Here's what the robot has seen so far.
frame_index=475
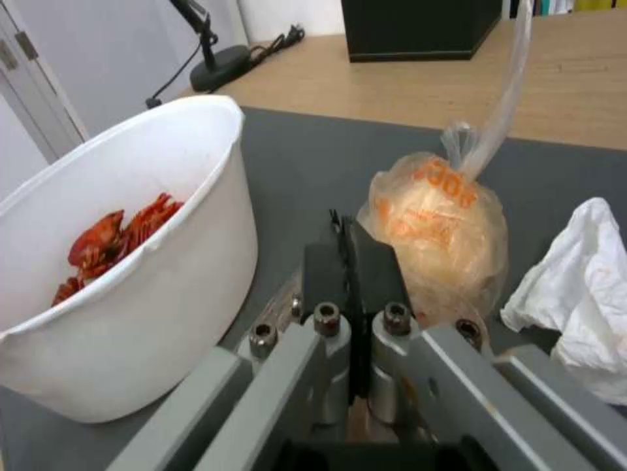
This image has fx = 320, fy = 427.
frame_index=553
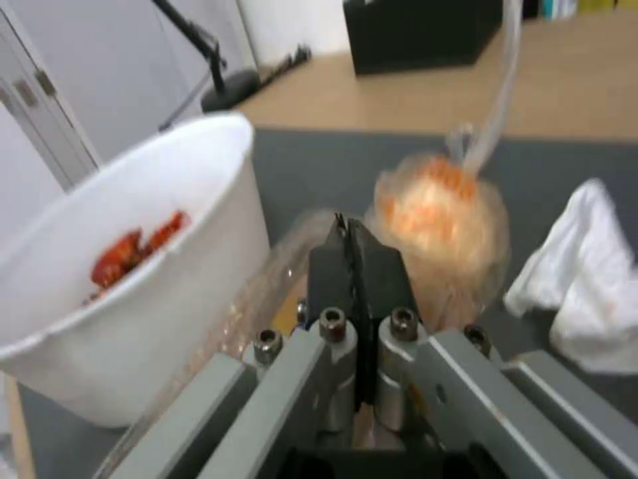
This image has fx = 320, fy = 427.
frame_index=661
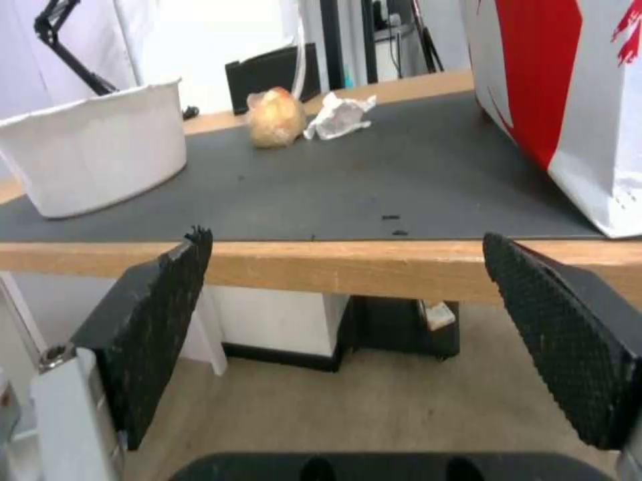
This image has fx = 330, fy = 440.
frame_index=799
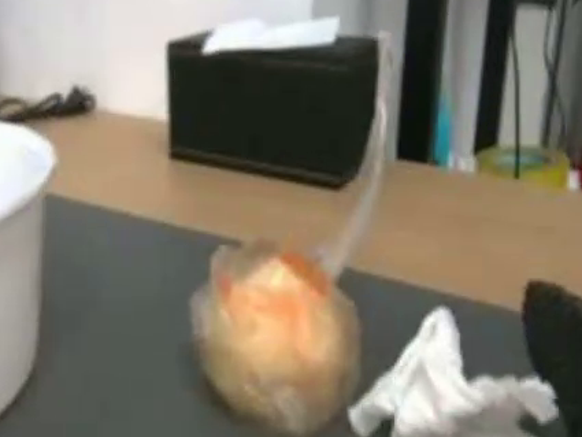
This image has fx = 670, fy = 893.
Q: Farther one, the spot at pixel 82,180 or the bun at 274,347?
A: The spot at pixel 82,180
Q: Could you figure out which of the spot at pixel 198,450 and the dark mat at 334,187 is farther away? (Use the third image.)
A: The spot at pixel 198,450
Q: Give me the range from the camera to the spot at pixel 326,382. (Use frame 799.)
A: 0.338 metres
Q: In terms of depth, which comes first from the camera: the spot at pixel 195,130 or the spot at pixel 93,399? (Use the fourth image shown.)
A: The spot at pixel 93,399
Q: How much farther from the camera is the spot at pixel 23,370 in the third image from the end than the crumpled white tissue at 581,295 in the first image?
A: 0.032 metres
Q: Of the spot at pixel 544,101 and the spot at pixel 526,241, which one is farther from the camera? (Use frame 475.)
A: The spot at pixel 544,101
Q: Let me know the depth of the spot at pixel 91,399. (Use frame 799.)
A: 0.350 metres
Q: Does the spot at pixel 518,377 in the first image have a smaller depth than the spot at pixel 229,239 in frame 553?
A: Yep
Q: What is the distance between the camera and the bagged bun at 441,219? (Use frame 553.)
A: 0.196 metres
